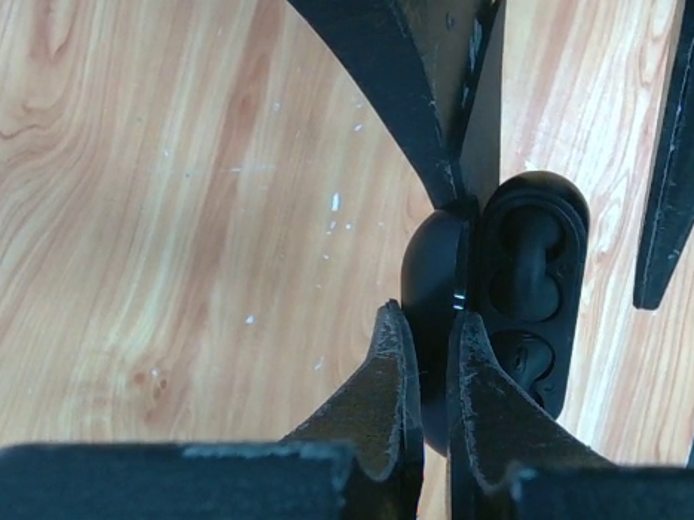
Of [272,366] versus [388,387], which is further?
[272,366]

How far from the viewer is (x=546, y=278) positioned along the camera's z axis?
0.13m

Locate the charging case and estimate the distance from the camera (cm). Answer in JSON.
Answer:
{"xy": [528, 278], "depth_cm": 13.4}

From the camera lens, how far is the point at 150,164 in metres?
0.32

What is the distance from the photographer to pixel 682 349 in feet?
1.03

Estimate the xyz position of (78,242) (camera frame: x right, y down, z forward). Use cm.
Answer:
(-12.5, -0.8, 32.3)

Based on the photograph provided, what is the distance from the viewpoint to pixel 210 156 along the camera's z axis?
32.0 centimetres

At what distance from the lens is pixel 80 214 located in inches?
12.72

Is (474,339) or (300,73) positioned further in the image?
(300,73)

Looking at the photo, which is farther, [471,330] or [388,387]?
[471,330]

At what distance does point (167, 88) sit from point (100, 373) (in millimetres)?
139

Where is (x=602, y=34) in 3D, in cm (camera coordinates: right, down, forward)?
(13.1, -11.6, 31.2)

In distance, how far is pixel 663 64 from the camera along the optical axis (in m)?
0.31

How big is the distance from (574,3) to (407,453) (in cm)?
30.5

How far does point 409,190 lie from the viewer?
1.041 ft

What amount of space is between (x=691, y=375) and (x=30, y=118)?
1.147 ft

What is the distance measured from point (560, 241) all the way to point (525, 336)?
0.02m

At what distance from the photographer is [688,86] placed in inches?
3.59
